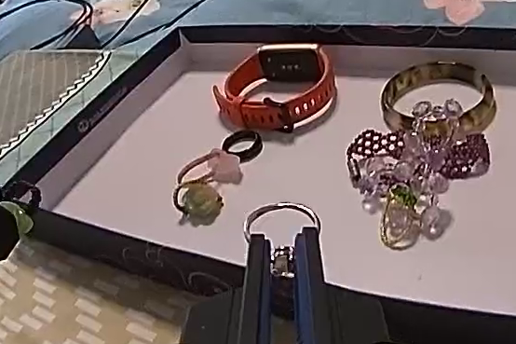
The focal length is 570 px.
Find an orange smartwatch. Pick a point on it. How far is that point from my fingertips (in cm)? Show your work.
Where the fingertips would meet: at (282, 267), depth ≈ 12.9 cm
Orange smartwatch: at (276, 64), depth ≈ 35.9 cm
Ahead = object depth - fingertip depth = 35.9 - 12.9 = 23.0 cm
Right of the fingertips ≈ -0.2 cm
Down from the fingertips ≈ -6.5 cm
Total distance = √(ahead² + right² + down²) = √(23.0² + (-0.2)² + (-6.5)²) = 23.9 cm
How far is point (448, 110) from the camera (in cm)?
27.4
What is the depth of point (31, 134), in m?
0.398
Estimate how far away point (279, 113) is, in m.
0.314
